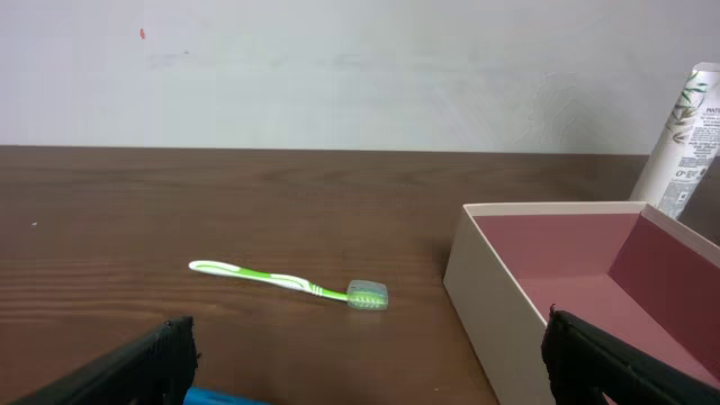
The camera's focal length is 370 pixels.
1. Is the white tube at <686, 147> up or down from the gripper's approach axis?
down
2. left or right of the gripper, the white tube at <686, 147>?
right
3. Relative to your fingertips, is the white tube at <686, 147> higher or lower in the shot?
higher
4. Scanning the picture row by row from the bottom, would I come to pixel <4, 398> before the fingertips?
yes
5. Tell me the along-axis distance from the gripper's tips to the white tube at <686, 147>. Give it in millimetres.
279 mm
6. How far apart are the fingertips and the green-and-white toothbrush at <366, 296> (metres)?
0.229 m
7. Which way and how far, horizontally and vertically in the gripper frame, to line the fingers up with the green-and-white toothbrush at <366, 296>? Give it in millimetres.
right by 4 mm / down by 141 mm
